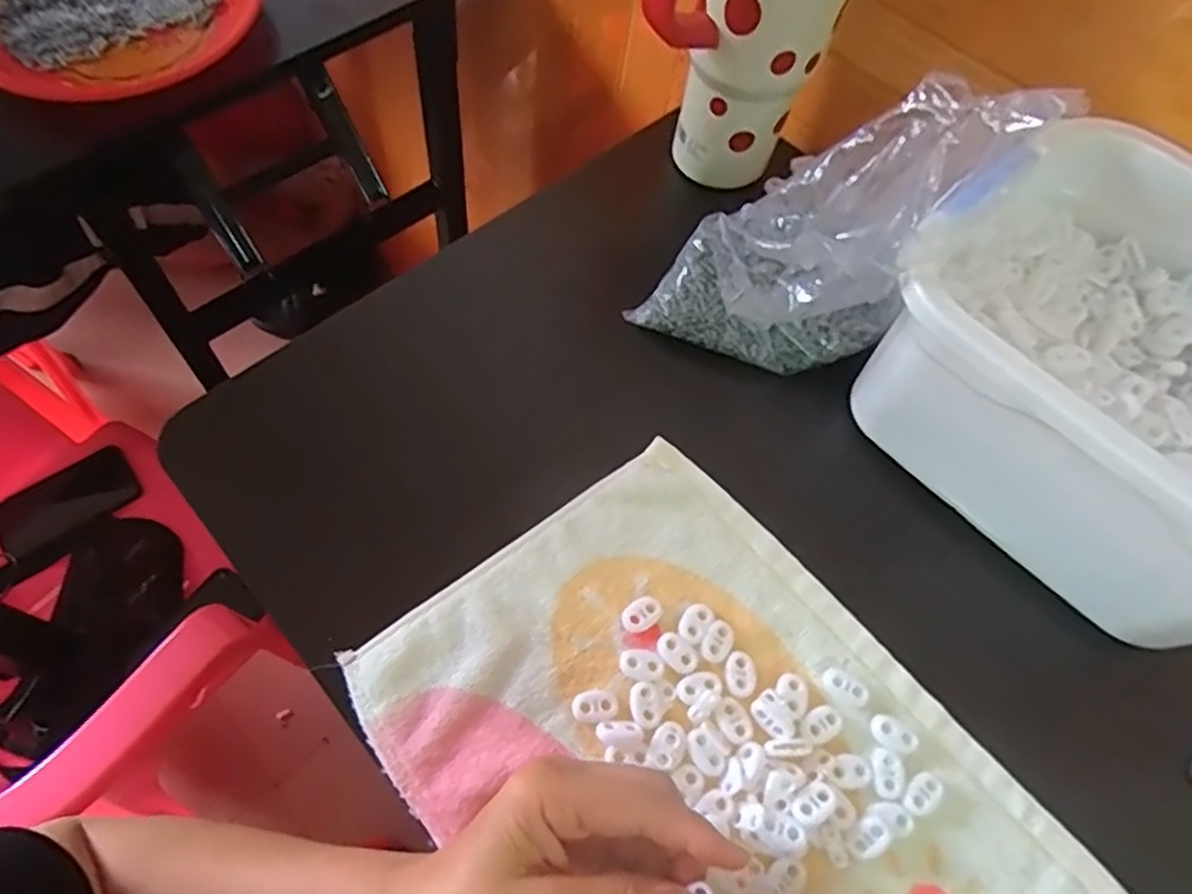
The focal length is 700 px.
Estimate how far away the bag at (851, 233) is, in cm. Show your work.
Opposite edges: (625, 315), (1083, 98)
Physical size: about 28.3 cm
Apparent size = sqrt((1083 - 625)^2 + (315 - 98)^2) = 507 px
Distance from the camera = focal length * physical size / apparent size = 700 * 28.3 / 507 = 39.1 cm
